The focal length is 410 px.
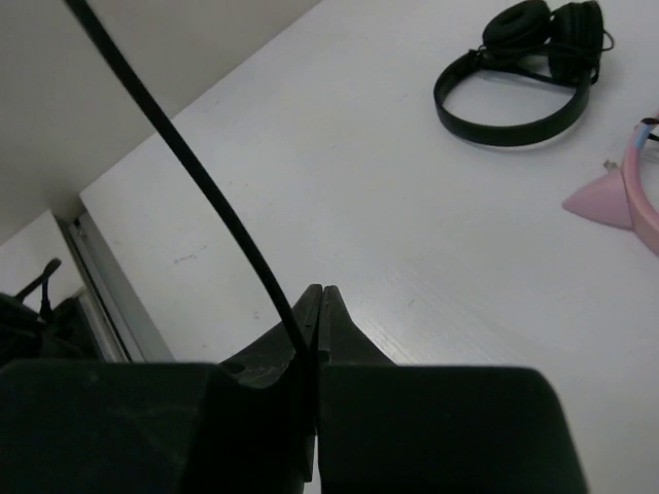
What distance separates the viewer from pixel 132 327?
0.424 m

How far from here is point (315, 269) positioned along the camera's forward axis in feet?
1.249

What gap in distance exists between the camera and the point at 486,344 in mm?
296

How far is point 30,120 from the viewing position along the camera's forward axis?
0.505m

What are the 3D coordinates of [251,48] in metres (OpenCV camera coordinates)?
(-0.139, -0.312, 0.642)

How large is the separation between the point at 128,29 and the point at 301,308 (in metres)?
0.569

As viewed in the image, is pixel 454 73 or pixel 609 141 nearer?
pixel 609 141

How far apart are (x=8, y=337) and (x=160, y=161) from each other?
0.319m

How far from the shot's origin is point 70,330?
16.91 inches

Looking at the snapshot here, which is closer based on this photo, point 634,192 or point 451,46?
point 634,192

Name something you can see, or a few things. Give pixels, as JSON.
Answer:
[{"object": "cable", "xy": [184, 154]}]

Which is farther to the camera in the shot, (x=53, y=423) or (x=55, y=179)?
(x=55, y=179)

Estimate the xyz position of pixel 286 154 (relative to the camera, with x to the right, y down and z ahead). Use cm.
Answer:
(-6.2, -10.7, 48.5)

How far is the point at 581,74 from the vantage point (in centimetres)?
37.3

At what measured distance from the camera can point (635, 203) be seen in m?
0.289

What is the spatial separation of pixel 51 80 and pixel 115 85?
7.3 cm

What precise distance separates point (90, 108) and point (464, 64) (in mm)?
486

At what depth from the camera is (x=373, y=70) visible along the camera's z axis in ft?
1.713
